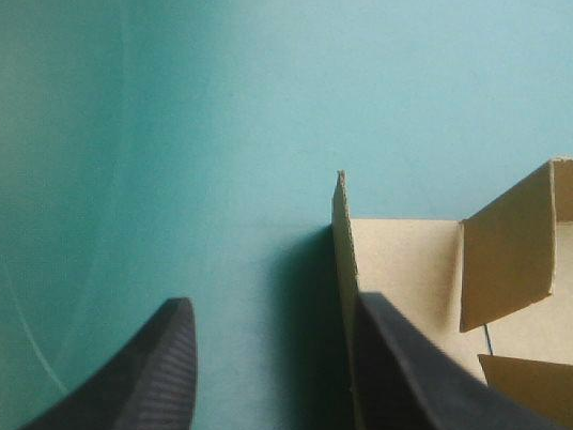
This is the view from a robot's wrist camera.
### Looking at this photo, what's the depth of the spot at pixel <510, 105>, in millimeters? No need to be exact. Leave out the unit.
456

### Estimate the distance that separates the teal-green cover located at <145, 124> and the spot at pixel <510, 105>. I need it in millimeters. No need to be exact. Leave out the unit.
303

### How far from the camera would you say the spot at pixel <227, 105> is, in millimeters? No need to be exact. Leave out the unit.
396

